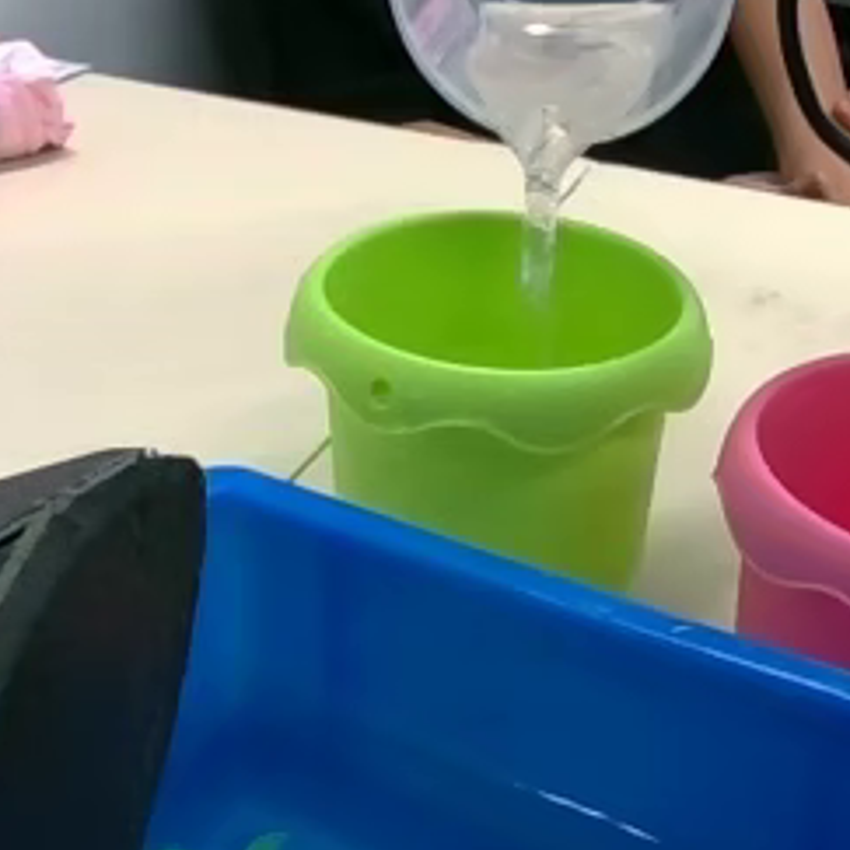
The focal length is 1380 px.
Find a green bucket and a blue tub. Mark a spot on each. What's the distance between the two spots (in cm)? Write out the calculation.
Green bucket: at (498, 421), depth ≈ 33.7 cm
Blue tub: at (358, 736), depth ≈ 31.7 cm
Offset in the image plane ≈ 7.9 cm
Depth offset = 33.7 - 31.7 = 2.0 cm
Distance = √(offset in the image plane² + depth offset²) = √(7.9² + 2.0²) = 8.1 cm
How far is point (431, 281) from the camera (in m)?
0.416
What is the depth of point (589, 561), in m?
0.383
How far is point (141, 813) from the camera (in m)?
0.086
